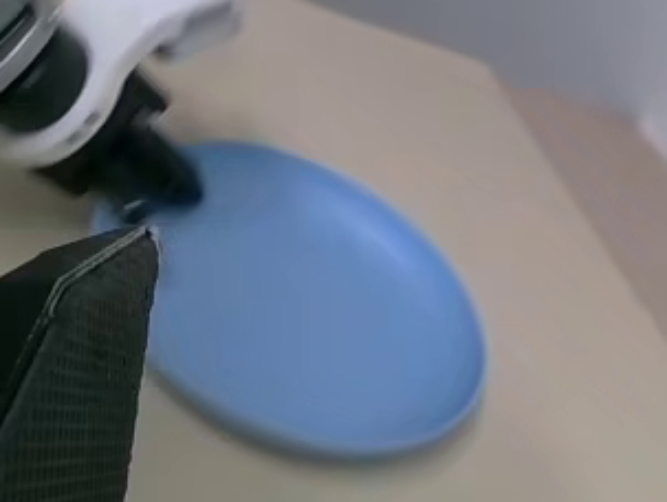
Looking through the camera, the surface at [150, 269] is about 10 centimetres away.
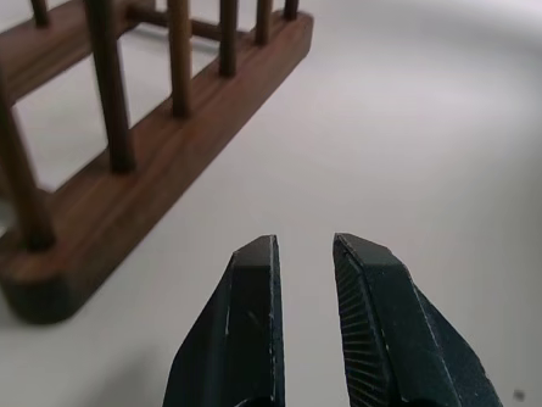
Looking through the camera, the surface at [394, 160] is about 20 centimetres away.
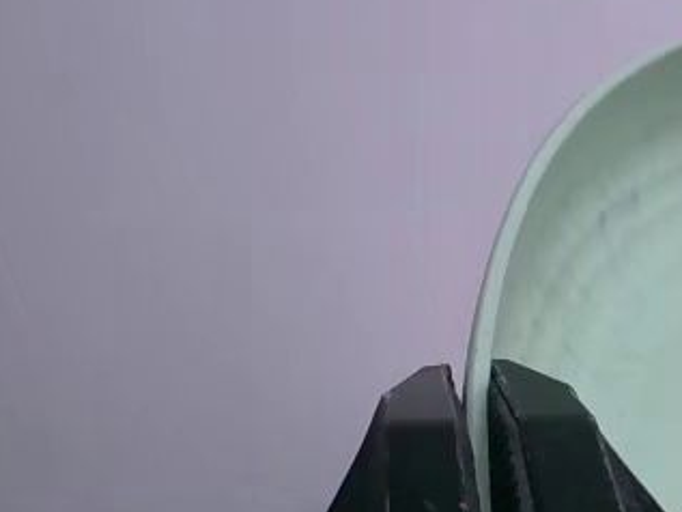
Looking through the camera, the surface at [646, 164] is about 14 centimetres away.
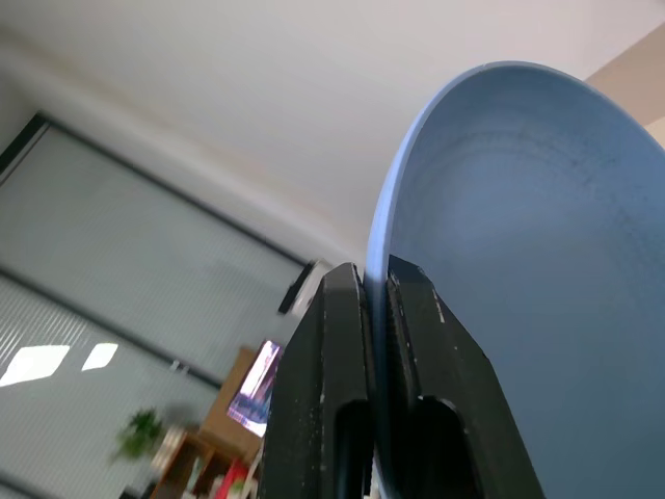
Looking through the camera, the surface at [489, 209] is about 14 centimetres away.
